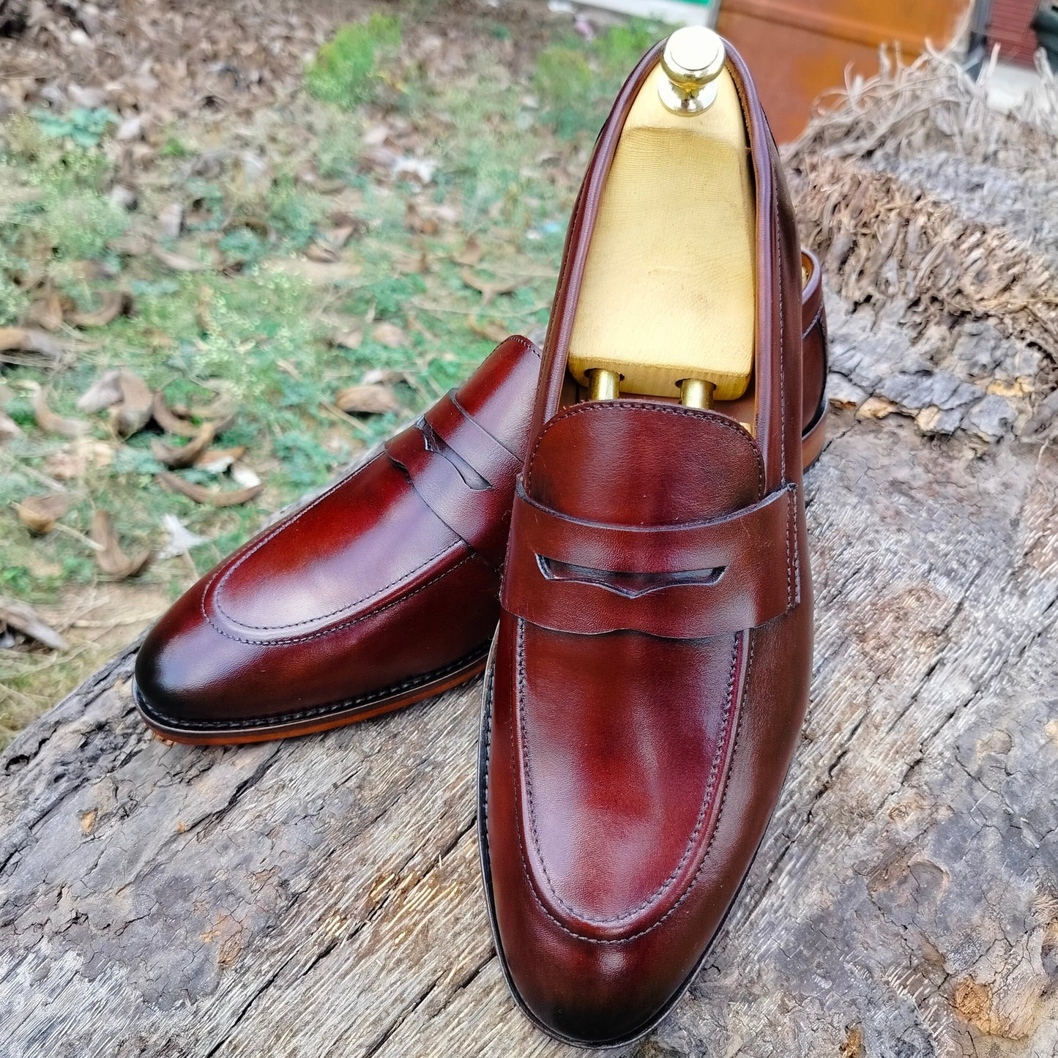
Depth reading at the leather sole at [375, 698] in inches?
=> Roughly 18.9 inches.
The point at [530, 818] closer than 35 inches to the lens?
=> yes
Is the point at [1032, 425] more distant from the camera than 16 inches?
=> yes
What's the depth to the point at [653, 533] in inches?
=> It's 16.2 inches away.
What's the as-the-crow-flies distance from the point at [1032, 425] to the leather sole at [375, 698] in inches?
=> roughly 11.9 inches
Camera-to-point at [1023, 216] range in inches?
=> 24.8 inches or so.
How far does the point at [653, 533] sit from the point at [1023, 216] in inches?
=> The distance is about 13.0 inches.
